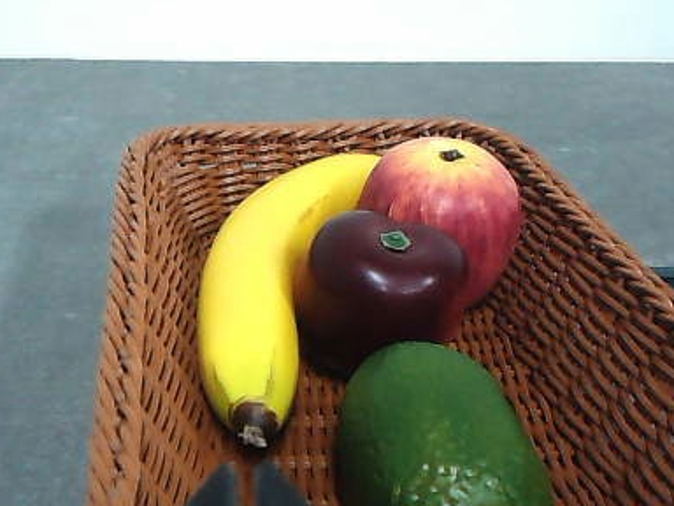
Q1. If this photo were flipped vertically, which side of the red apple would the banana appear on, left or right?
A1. left

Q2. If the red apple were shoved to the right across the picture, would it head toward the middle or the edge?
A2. the edge

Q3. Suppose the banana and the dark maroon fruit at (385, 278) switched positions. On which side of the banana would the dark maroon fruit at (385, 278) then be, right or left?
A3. left

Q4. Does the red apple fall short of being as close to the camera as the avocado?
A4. yes

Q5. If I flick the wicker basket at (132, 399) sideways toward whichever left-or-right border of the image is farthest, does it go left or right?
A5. right

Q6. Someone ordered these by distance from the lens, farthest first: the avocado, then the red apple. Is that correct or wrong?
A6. wrong

